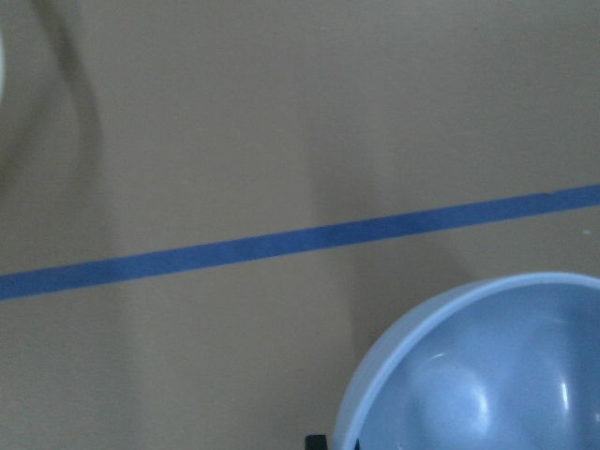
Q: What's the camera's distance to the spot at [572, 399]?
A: 18 centimetres.
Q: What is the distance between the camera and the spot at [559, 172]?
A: 20 centimetres.
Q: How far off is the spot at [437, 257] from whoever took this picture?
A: 20 centimetres.
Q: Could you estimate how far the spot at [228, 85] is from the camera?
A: 18 centimetres.
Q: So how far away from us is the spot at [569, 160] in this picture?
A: 20 centimetres.
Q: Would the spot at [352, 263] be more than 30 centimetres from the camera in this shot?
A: No.
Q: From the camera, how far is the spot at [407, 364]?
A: 18 centimetres.
